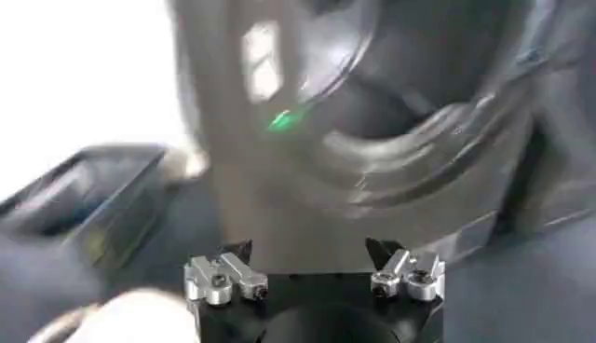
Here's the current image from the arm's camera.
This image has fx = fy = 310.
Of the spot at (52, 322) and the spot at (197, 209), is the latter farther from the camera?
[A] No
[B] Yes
B
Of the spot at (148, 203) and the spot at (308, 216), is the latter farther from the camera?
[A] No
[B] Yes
A
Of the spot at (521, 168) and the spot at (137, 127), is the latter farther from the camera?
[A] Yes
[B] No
A
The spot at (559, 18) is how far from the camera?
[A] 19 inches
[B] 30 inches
A
